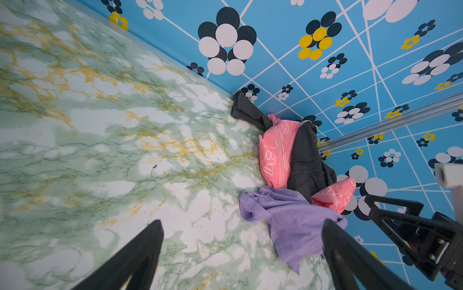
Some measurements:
As viewed by the camera, the lavender cloth at (295,219) sits, relative to the gripper fingers, on the right.
To come in line with the gripper, the pink garment at (275,143) has to travel across the image to the left.
